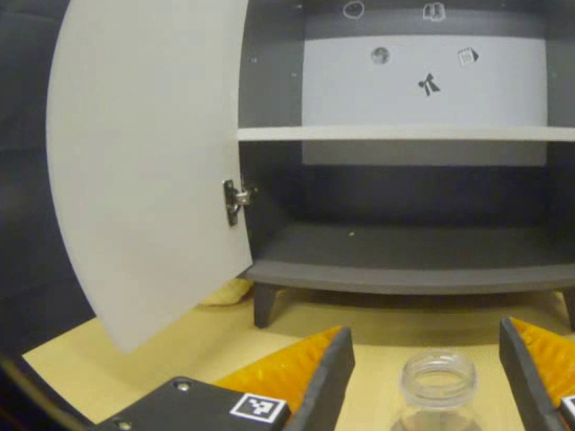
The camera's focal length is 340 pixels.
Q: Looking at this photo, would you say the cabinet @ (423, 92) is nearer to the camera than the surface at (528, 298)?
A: no
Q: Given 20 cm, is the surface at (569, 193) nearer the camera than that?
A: no
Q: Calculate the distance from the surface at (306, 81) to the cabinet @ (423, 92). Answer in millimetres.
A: 241 mm
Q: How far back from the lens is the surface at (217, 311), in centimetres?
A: 61.4 cm
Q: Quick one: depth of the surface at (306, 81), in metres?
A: 0.633 m
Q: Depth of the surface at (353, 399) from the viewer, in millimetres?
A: 366 mm
